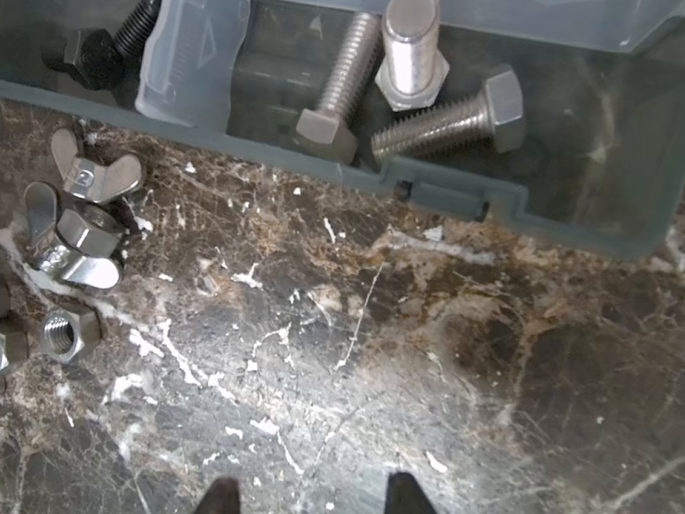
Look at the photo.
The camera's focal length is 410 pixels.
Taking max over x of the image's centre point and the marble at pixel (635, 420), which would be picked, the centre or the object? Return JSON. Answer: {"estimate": "the object"}
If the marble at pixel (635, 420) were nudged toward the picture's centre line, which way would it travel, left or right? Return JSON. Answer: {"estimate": "left"}
